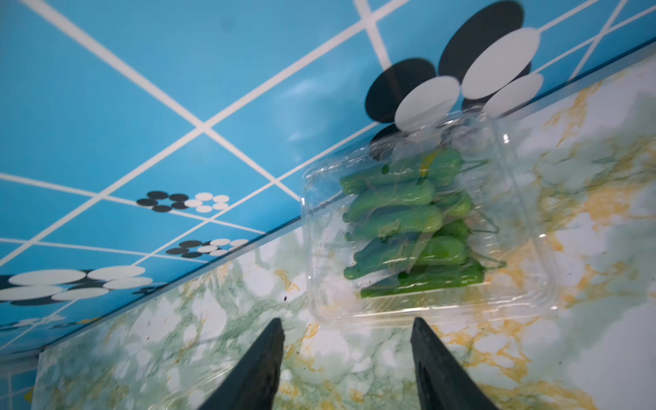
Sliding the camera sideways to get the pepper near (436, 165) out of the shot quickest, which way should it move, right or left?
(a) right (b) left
b
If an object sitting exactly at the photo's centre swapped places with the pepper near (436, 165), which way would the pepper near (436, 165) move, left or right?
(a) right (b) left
b
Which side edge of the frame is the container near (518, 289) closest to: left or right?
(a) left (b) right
b
